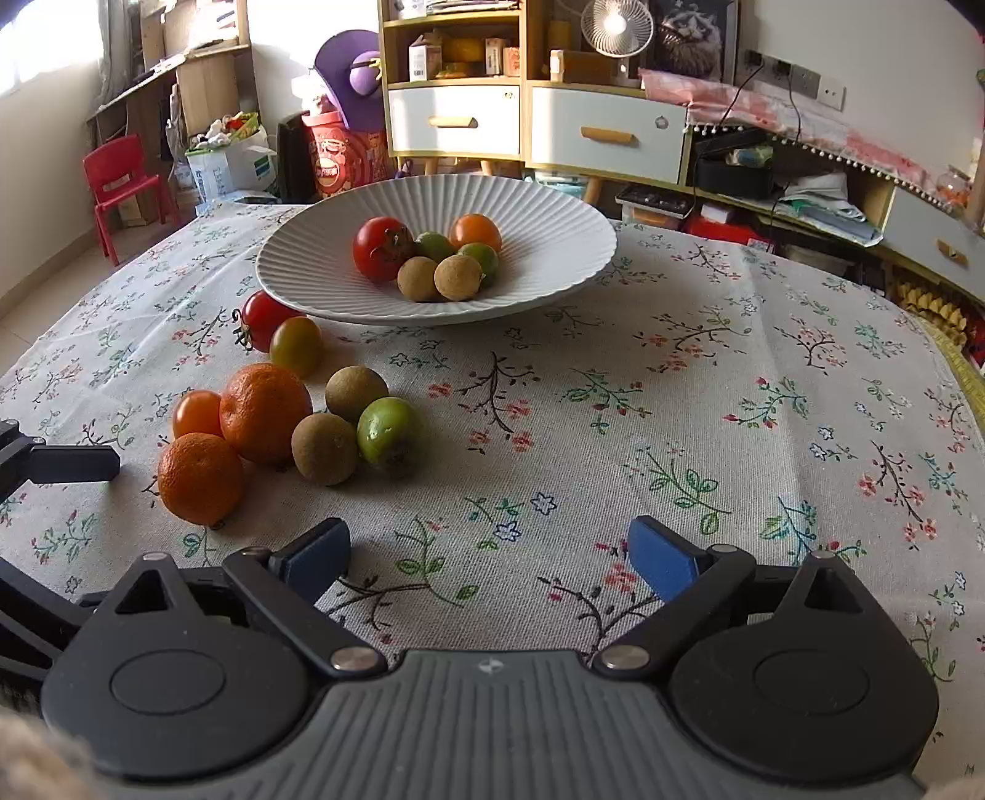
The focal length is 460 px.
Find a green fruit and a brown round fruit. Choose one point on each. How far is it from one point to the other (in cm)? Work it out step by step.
Green fruit: at (388, 431), depth: about 15.4 cm
Brown round fruit: at (323, 440), depth: about 15.5 cm
Difference in the image plane: about 2.4 cm
Depth difference = 15.5 - 15.4 = 0.1 cm
Total distance = sqrt(difference in the image plane^2 + depth difference^2) = sqrt(2.4^2 + 0.1^2) = 2.4 cm
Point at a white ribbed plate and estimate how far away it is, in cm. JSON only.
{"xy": [559, 242], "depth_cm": 25.9}
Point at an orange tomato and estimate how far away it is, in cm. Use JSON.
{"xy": [470, 229], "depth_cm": 26.1}
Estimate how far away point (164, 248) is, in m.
0.378
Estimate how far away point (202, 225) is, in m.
0.414
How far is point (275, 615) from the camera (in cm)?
6.0
